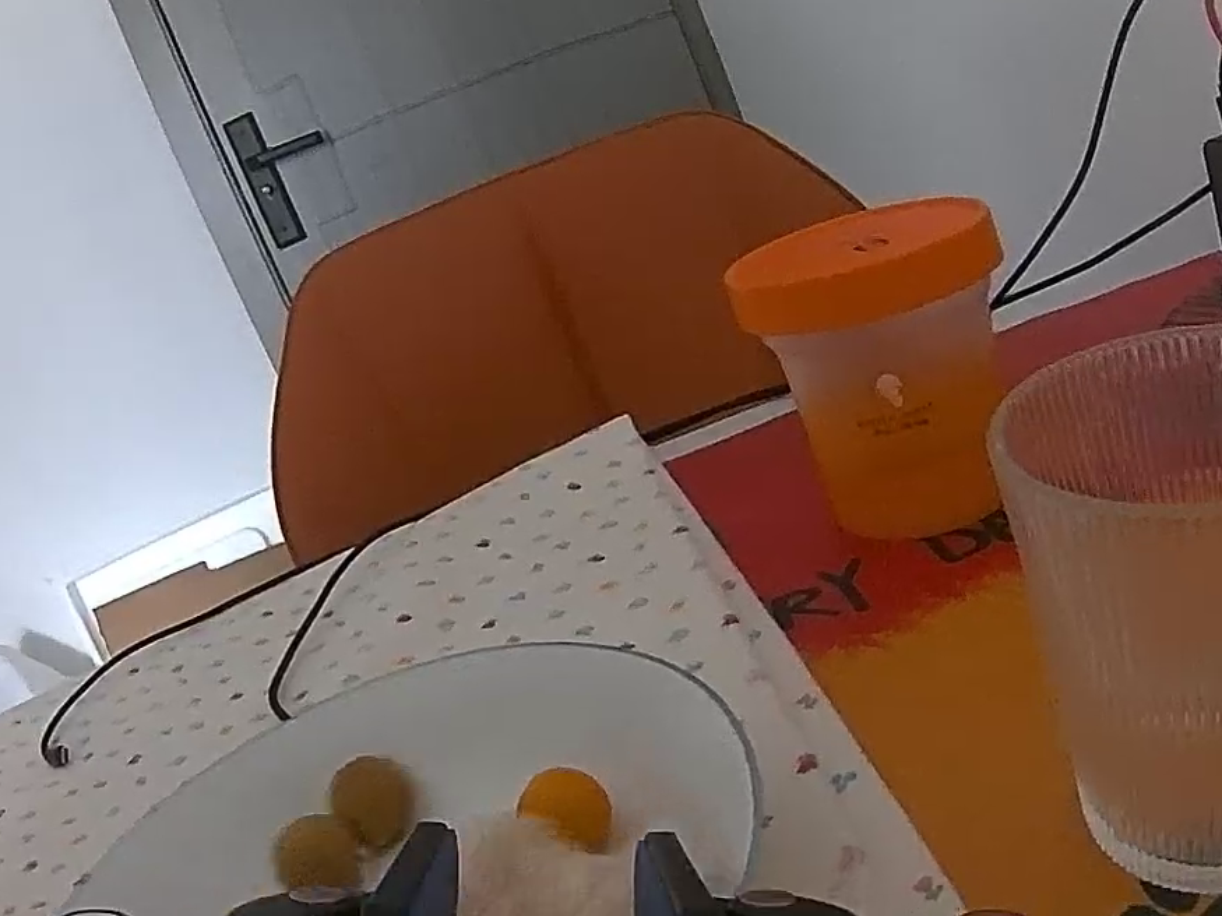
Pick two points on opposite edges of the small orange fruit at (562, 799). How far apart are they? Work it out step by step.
Physical span ≈ 2.4 cm
Edges: (530, 780), (611, 828)
Span in the image = sqrt((611 - 530)^2 + (828 - 780)^2) = 94 px
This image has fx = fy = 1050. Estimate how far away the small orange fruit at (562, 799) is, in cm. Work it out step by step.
Depth = focal length * physical span / span in the image = 1050 * 2.4 / 94 = 26.8 cm
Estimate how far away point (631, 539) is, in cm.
44.8
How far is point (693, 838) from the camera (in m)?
0.226
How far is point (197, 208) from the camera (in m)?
1.573
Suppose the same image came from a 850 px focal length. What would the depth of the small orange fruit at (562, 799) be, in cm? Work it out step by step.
Depth = focal length * physical span / span in the image = 850 * 2.4 / 94 = 21.7 cm
